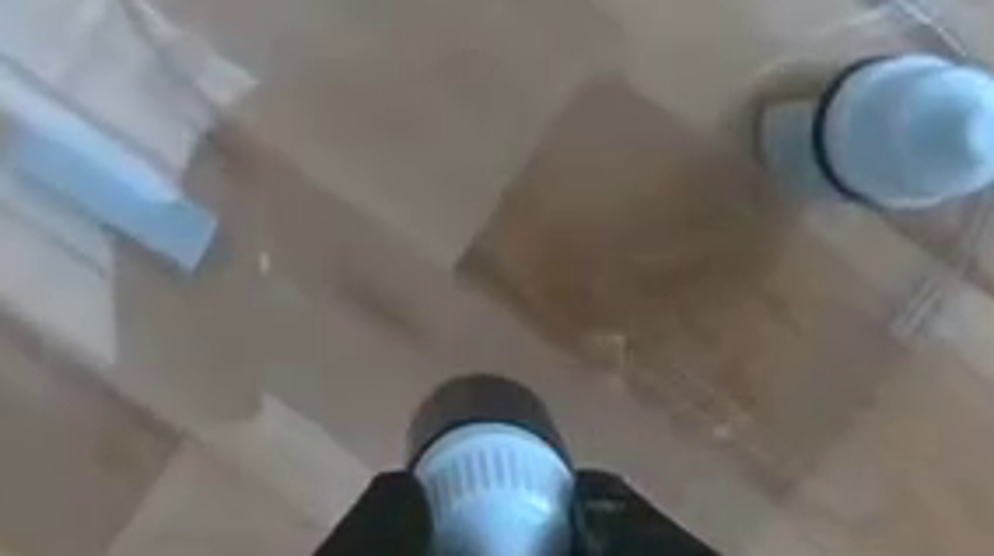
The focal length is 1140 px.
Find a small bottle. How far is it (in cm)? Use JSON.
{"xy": [904, 141], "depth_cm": 13.3}
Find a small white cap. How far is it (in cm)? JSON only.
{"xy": [491, 466], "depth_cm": 10.8}
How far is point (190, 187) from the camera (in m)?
0.173
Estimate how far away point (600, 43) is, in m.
0.170
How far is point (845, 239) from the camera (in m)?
0.175
